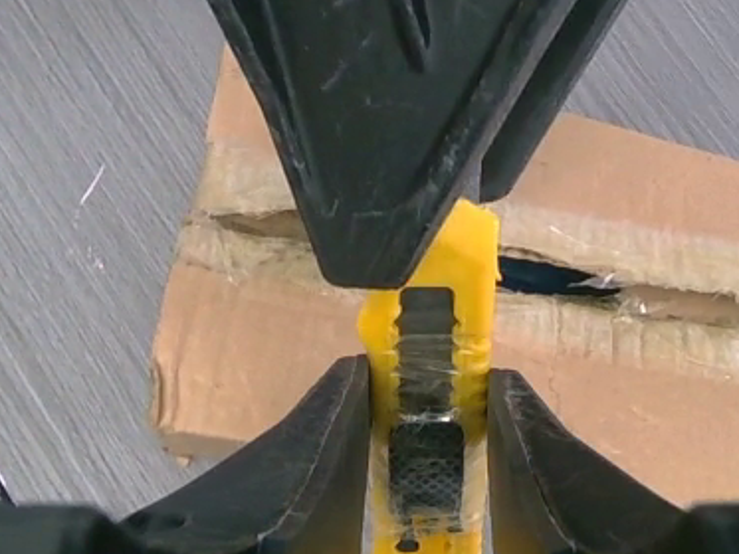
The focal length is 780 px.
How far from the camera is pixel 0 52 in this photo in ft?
1.37

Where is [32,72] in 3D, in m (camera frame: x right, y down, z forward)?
(-0.172, -0.105, 0.416)

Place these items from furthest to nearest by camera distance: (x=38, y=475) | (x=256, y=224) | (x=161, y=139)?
(x=161, y=139)
(x=38, y=475)
(x=256, y=224)

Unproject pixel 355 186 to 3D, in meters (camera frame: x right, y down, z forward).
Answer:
(-0.002, -0.012, 0.106)

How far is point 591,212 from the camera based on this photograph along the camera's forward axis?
31.9cm

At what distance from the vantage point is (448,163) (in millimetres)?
99

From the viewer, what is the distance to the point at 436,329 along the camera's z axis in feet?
0.45

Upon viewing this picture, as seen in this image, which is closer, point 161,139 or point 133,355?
point 133,355

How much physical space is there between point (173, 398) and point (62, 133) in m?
0.20

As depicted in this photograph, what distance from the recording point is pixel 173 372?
278 mm

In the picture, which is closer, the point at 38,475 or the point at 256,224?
the point at 256,224

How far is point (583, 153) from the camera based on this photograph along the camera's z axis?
0.33m

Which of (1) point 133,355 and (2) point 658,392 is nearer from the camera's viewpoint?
(2) point 658,392

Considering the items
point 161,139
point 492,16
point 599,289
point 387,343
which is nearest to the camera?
point 492,16

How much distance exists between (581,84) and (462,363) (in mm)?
380

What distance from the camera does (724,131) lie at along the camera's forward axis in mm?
483

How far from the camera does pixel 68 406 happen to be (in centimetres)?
37.0

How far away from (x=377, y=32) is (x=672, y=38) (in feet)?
1.53

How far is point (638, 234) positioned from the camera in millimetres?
317

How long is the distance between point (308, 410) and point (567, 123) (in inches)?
10.13

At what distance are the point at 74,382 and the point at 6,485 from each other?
0.05 m

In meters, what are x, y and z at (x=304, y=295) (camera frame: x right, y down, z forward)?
(-0.024, 0.007, 0.296)
